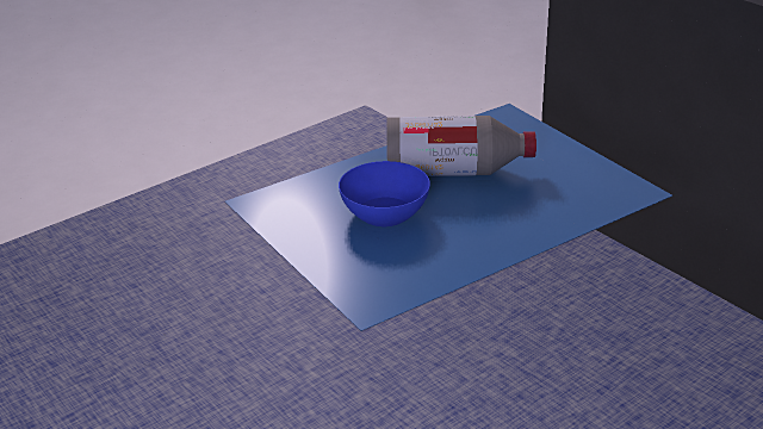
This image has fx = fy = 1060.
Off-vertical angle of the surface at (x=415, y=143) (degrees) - 35 deg
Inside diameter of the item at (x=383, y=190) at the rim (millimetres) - 98 millimeters
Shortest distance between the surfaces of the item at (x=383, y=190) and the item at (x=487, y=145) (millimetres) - 5 millimeters
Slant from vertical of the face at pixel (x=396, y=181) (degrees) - 33 deg
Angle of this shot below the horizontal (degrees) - 32 deg
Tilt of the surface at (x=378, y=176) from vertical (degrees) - 28 deg
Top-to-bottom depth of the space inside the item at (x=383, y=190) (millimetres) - 36 millimeters
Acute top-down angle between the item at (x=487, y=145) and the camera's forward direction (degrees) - 89 deg
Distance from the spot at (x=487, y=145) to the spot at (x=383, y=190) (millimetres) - 128 millimeters
